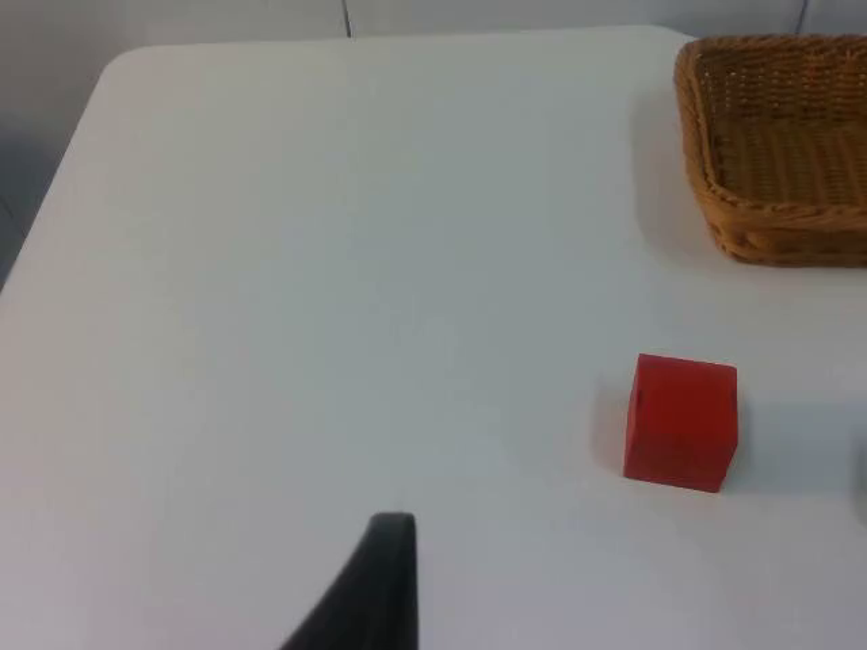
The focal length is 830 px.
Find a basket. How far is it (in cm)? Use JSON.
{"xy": [772, 104], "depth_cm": 61.1}
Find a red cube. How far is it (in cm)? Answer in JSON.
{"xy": [682, 427], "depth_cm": 40.8}
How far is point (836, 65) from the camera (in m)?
0.591
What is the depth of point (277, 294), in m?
0.545
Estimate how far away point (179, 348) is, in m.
0.518
